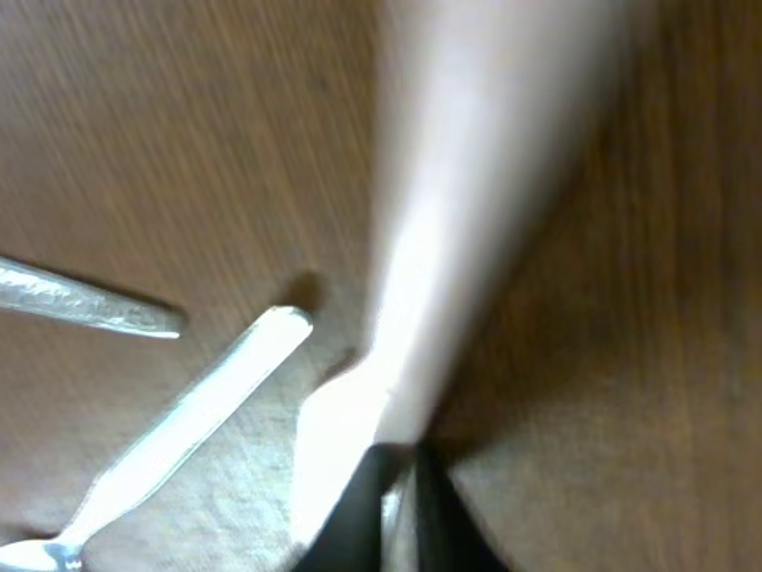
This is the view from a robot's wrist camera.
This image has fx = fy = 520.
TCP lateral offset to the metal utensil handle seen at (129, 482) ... Left by 6.1 centimetres
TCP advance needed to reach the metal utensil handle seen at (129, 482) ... 1.3 centimetres
